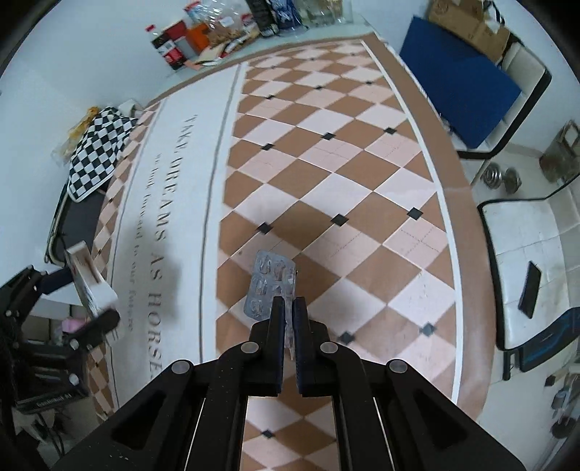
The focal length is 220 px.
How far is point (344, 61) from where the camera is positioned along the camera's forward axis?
32.0cm

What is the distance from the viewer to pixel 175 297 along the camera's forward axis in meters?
0.252

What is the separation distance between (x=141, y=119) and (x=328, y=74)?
0.523 metres

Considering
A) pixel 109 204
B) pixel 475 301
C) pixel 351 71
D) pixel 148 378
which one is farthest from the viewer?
pixel 109 204

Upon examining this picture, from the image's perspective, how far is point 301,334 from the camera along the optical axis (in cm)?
9.0

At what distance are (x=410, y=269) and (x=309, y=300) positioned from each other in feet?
0.363

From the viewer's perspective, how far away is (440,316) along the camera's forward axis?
0.182 m

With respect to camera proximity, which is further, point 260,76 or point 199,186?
point 260,76

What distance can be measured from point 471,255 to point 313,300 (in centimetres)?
18.5

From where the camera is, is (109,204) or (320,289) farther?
(109,204)

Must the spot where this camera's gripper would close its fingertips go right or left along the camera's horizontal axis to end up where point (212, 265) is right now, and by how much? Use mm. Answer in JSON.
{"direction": "left", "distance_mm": 93}

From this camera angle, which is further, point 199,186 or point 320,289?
point 199,186

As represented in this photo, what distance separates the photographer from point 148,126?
1.405 ft

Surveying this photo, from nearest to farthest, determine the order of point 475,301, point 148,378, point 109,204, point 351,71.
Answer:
point 475,301
point 148,378
point 351,71
point 109,204

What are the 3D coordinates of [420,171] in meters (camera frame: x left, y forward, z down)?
(-0.160, 0.229, -0.090)

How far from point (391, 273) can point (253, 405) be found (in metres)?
0.197

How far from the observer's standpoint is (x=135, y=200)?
33.3 centimetres

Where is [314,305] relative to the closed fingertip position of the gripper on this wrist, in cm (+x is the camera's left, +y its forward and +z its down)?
(-2.4, 9.2, 2.4)

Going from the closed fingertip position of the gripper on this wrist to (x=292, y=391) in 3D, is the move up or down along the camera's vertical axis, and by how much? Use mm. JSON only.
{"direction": "down", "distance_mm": 106}

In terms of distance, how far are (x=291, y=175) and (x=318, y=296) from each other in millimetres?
150

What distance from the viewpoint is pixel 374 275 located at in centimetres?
21.3

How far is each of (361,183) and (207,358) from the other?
271 millimetres

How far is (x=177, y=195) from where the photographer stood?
309mm

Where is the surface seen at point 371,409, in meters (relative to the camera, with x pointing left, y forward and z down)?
(-0.024, 0.048, 0.047)

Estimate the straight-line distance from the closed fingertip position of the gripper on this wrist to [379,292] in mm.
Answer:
118

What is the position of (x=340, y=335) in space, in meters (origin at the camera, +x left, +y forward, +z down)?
(-0.051, 0.205, 0.089)

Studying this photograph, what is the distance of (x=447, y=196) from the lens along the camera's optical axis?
0.211 m
